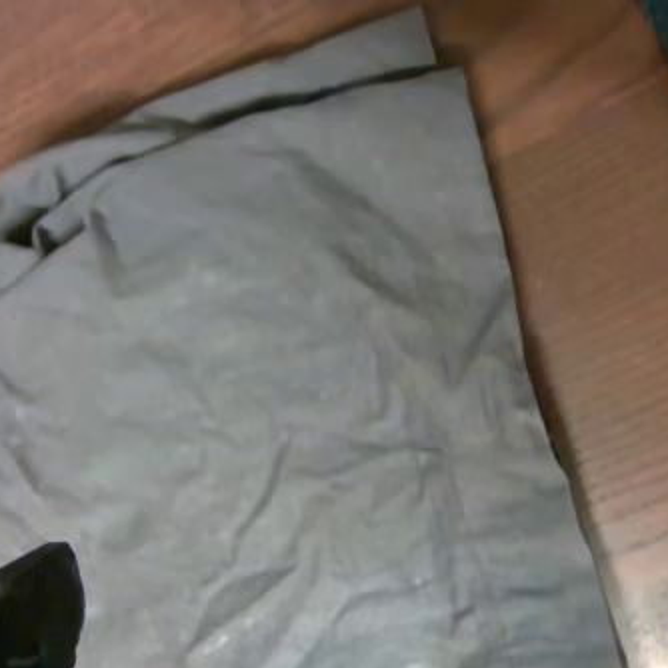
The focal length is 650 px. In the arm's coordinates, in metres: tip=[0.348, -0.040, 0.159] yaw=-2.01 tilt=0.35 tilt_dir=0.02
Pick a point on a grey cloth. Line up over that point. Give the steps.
Grey cloth: pixel (193, 381)
Where the gripper would land: (464, 395)
Error right in the picture ~ -0.117 m
Error up in the picture ~ 0.002 m
Picture right, in the arm's axes = (cos(yaw), sin(yaw)) = (cos(-2.01), sin(-2.01)) = (-0.425, -0.905)
Picture up, in the arm's axes = (-sin(yaw), cos(yaw)) = (0.905, -0.425)
Move = error right * picture right + error up * picture up = -0.117 * (-0.425, -0.905) + 0.002 * (0.905, -0.425) = (0.052, 0.105) m
Target = tip + move = (0.348, -0.040) + (0.052, 0.105) = (0.400, 0.065) m
Length of the move = sqrt(0.052**2 + 0.105**2) = 0.117 m
Lined up to begin with (within 0.02 m)? 0.117 >= 0.02, so no
